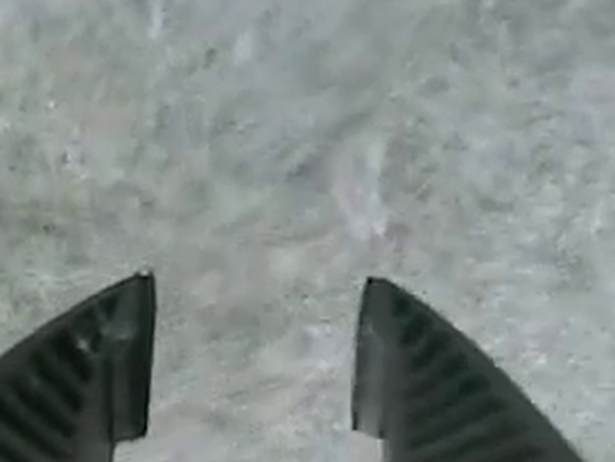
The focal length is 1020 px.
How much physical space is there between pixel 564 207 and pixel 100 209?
10.7 cm

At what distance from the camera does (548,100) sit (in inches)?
9.13

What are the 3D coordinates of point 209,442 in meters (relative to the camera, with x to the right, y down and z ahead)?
(-0.023, 0.050, 0.245)

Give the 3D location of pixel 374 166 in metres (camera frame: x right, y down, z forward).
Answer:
(0.015, -0.014, 0.229)

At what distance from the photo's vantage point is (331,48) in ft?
0.714

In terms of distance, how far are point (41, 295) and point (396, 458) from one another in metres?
0.137

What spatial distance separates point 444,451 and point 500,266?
0.143 metres

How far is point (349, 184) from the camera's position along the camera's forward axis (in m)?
0.229

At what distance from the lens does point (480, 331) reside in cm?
24.9

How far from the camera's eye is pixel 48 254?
0.221 m

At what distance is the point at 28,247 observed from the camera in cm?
21.9

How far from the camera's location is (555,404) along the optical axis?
10.25 inches

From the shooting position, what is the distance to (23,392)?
0.109m

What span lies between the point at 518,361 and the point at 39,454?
171 millimetres

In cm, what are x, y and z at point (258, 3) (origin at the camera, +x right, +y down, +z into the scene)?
(-1.0, -4.8, 21.1)

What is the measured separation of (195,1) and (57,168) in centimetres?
4.6

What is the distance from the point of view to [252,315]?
235 millimetres

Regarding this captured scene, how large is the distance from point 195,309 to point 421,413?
0.126 m
